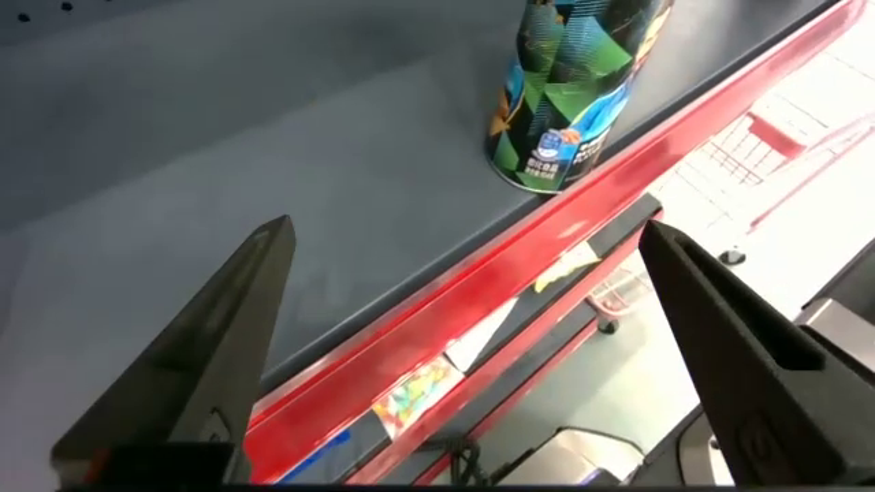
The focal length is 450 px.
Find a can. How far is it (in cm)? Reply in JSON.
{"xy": [584, 38], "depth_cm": 17.9}
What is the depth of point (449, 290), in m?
0.226
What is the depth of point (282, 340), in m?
0.196
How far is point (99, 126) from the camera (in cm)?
25.3
